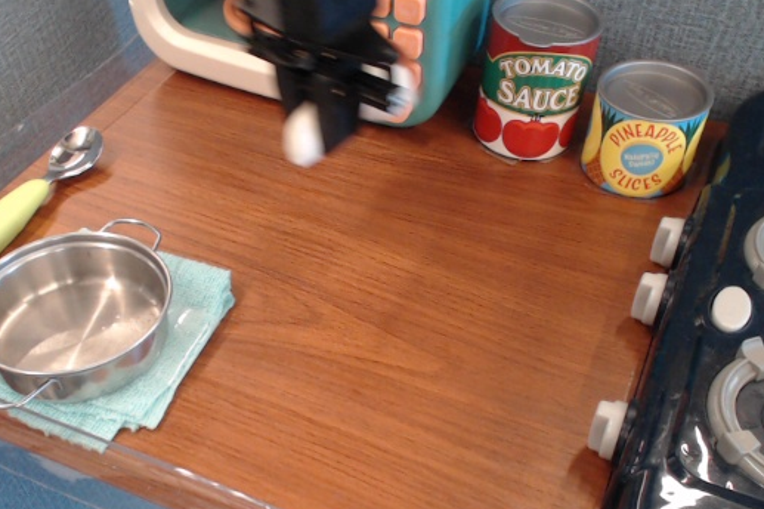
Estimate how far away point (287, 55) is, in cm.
45.3
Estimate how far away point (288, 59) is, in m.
0.454
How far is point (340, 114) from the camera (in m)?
0.449
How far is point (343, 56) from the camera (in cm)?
42.4
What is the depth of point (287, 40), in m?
0.440
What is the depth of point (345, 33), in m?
0.436
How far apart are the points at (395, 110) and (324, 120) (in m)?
0.041
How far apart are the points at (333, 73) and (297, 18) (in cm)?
3.1
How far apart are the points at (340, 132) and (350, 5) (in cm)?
6.2
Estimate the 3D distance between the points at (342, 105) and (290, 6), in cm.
5.3
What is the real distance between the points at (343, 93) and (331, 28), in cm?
3.2
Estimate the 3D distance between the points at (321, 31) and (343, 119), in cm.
5.6
